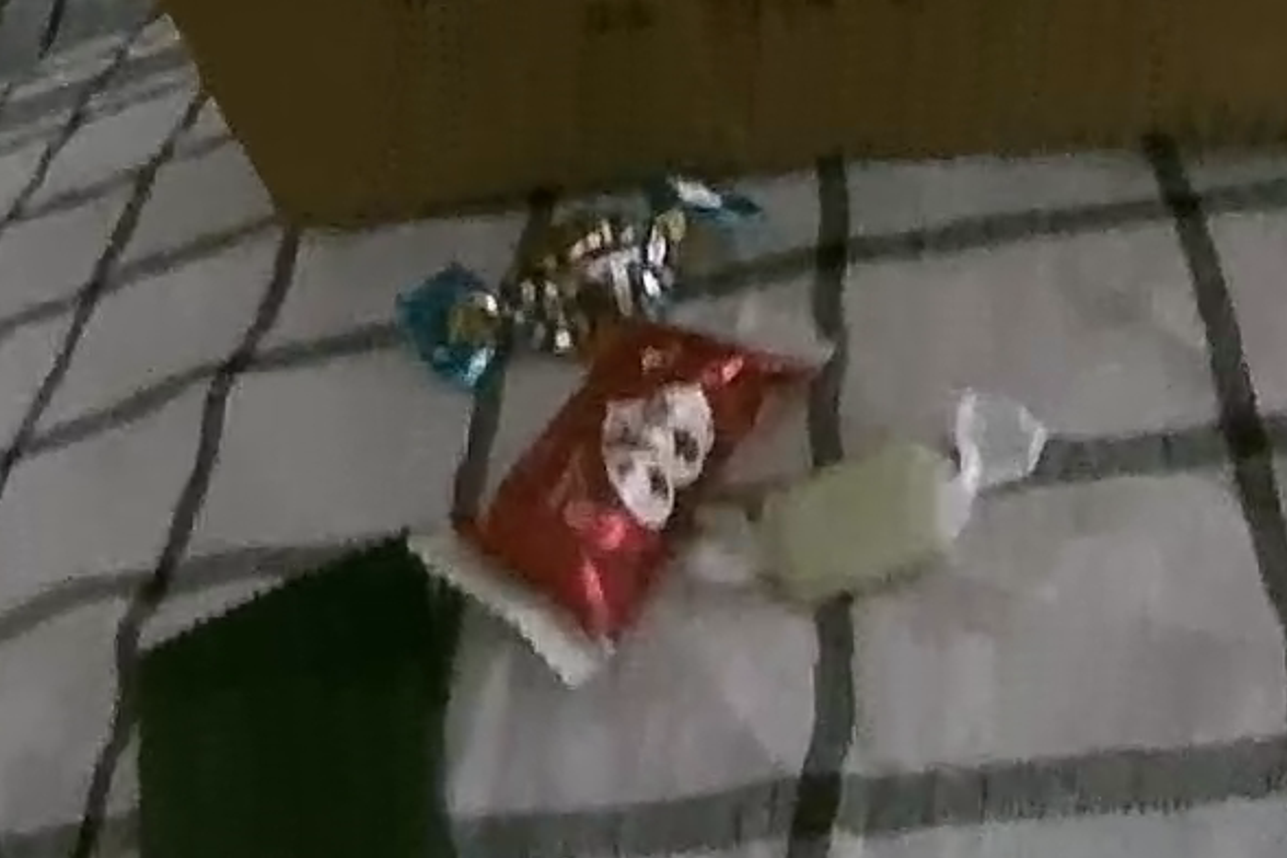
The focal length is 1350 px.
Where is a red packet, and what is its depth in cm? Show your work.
Position in the image: (565, 548)
Opposite edges: (502, 613), (733, 341)
Span in pixels = √((733 - 502)² + (613 - 341)²) = 357 px
Physical span ≈ 5.1 cm
Distance = focal length × physical span / span in pixels = 1350 × 5.1 / 357 = 19.3 cm
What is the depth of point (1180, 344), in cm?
18.4
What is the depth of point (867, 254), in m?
0.216
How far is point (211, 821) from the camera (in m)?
0.179
